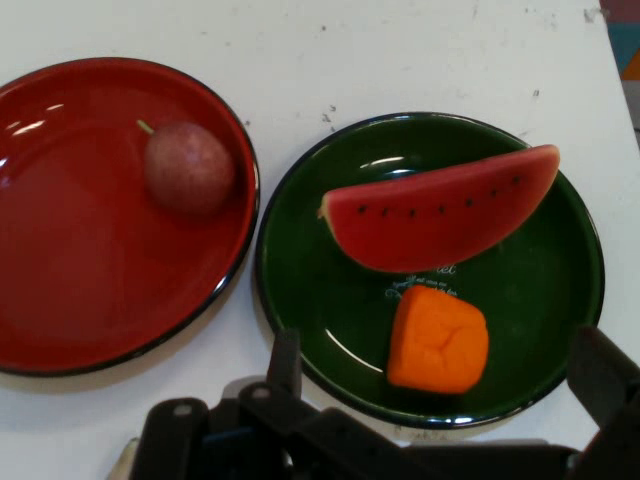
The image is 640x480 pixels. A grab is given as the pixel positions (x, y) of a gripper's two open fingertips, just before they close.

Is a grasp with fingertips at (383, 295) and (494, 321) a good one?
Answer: Yes

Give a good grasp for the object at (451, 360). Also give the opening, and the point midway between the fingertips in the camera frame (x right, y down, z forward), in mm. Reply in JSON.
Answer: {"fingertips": [[376, 334], [499, 359]], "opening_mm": 76, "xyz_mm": [72, 67, 375]}

